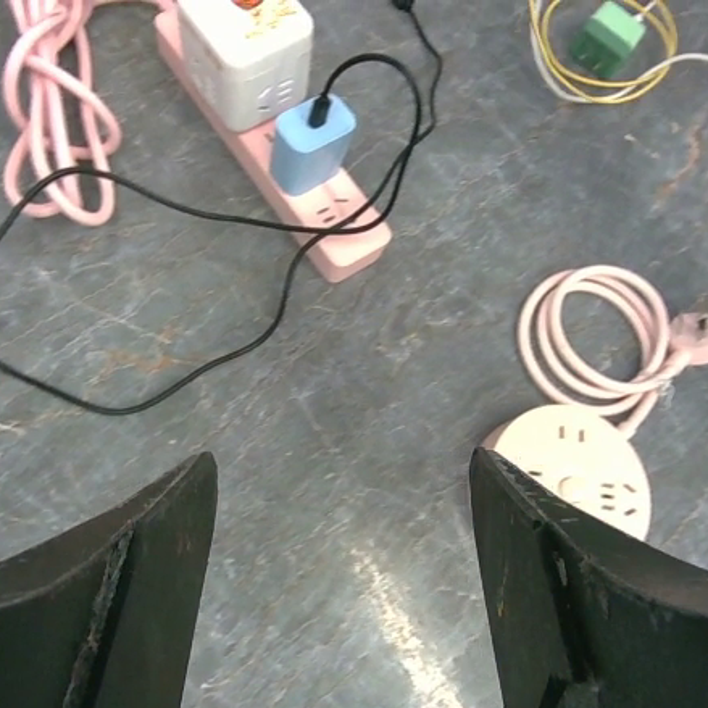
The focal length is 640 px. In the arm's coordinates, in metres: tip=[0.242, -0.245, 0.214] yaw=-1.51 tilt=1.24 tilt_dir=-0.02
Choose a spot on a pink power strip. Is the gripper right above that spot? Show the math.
Pink power strip: at (337, 257)
Spot straight below the gripper: (261, 554)
Gap right in the picture: about 0.034 m
Gap up in the picture: about 0.163 m
Picture right, in the arm's axes = (cos(yaw), sin(yaw)) = (cos(-1.51), sin(-1.51)) = (0.061, -0.998)
Picture up, in the arm's axes = (-sin(yaw), cos(yaw)) = (0.998, 0.061)
Move = gap right * picture right + gap up * picture up = 0.034 * (0.061, -0.998) + 0.163 * (0.998, 0.061) = (0.165, -0.024) m
Goal = tip + move = (0.242, -0.245) + (0.165, -0.024) = (0.407, -0.269) m
Distance to move = sqrt(0.165^2 + (-0.024)^2) = 0.167 m
Lined up (within 0.02 m)? 0.167 >= 0.02, so no
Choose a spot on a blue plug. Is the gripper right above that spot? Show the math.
Blue plug: at (310, 152)
Spot straight below the gripper: (261, 554)
Gap right in the picture: about 0.010 m
Gap up in the picture: about 0.200 m
Picture right, in the arm's axes = (cos(yaw), sin(yaw)) = (cos(-1.51), sin(-1.51)) = (0.061, -0.998)
Picture up, in the arm's axes = (-sin(yaw), cos(yaw)) = (0.998, 0.061)
Move = gap right * picture right + gap up * picture up = 0.010 * (0.061, -0.998) + 0.200 * (0.998, 0.061) = (0.200, 0.002) m
Goal = tip + move = (0.242, -0.245) + (0.200, 0.002) = (0.442, -0.243) m
Distance to move = sqrt(0.200^2 + 0.002^2) = 0.200 m
Lined up (within 0.02 m)? 0.200 >= 0.02, so no
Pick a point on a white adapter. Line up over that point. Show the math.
White adapter: at (245, 47)
Spot straight below the gripper: (261, 554)
Gap right in the picture: about -0.027 m
Gap up in the picture: about 0.241 m
Picture right, in the arm's axes = (cos(yaw), sin(yaw)) = (cos(-1.51), sin(-1.51)) = (0.061, -0.998)
Picture up, in the arm's axes = (-sin(yaw), cos(yaw)) = (0.998, 0.061)
Move = gap right * picture right + gap up * picture up = -0.027 * (0.061, -0.998) + 0.241 * (0.998, 0.061) = (0.239, 0.042) m
Goal = tip + move = (0.242, -0.245) + (0.239, 0.042) = (0.481, -0.203) m
Distance to move = sqrt(0.239^2 + 0.042^2) = 0.243 m
Lined up to begin with (within 0.02 m)? 0.243 >= 0.02, so no
